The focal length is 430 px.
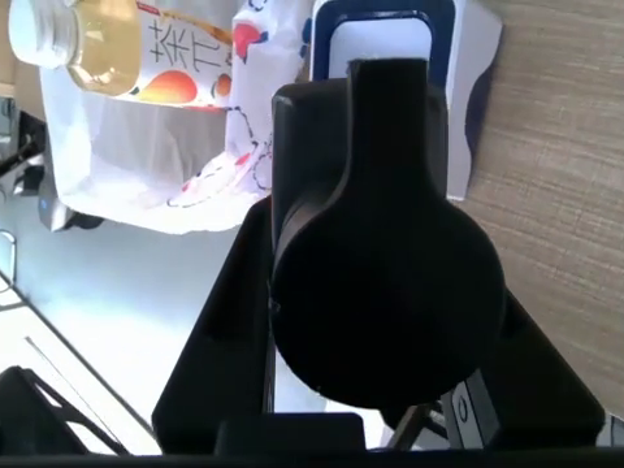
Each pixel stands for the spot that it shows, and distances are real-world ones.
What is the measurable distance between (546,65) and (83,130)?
0.355 metres

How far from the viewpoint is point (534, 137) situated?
247 millimetres

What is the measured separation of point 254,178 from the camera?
0.346 m

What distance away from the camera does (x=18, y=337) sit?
222.2cm

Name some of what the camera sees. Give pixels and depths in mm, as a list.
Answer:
- scanner (386, 30): 228 mm

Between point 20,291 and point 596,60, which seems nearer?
point 596,60

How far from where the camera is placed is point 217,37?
313 millimetres

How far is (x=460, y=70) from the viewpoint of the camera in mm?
219

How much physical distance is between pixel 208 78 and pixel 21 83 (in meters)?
0.548

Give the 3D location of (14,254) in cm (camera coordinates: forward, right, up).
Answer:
(247.1, -175.4, -11.9)

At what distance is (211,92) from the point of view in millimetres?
316

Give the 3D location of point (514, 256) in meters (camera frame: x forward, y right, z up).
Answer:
(0.258, 0.122, -0.014)

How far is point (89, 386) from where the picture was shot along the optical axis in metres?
2.003

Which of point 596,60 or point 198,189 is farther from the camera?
point 198,189

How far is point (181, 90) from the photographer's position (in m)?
0.298

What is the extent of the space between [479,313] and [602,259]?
0.214 meters

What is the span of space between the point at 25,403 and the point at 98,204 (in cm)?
25.3

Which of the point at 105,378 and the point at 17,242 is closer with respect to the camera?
the point at 105,378
